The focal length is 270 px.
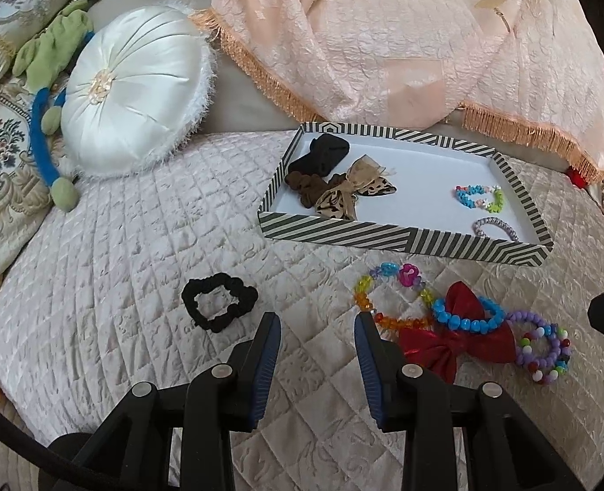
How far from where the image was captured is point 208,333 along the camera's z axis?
214mm

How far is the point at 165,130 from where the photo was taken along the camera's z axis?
390 mm

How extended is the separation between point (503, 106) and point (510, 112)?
0.064 feet

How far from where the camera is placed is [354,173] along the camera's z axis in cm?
29.8

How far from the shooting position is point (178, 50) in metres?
0.341

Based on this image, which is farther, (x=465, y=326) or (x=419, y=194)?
(x=419, y=194)

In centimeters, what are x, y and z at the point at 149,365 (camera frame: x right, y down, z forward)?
(-13.5, 10.3, 19.3)

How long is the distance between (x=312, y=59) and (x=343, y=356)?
1.403 ft

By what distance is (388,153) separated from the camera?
1.286 ft

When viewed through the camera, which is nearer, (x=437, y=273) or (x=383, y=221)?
(x=437, y=273)

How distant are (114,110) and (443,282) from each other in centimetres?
55.9

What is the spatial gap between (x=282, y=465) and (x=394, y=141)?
1.428 feet

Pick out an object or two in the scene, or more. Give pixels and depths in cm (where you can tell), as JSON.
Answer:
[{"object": "black hair tie", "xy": [325, 154]}, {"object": "leopard bow", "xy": [344, 194], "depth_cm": 26.7}, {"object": "white round cushion", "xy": [133, 94], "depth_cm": 34.6}, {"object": "peach fringed blanket", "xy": [385, 37], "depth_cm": 35.1}, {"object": "lilac coil bracelet", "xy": [492, 227]}, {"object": "striped tray", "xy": [406, 241], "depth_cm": 24.6}]

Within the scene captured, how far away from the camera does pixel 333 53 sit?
0.393m

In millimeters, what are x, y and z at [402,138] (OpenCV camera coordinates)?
(157, -171, 387)

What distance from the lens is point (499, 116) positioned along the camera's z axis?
354mm

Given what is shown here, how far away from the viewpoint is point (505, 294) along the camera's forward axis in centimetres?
21.5

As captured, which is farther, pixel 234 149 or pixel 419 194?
pixel 234 149
